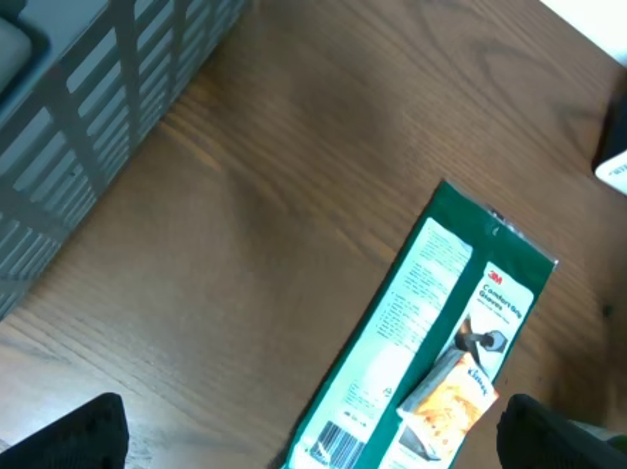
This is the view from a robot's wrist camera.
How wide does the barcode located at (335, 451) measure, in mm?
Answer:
37mm.
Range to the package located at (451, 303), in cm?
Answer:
40.5cm.
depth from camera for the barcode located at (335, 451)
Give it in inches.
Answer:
14.2in.
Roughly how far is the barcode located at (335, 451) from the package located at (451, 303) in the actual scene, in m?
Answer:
0.158m.
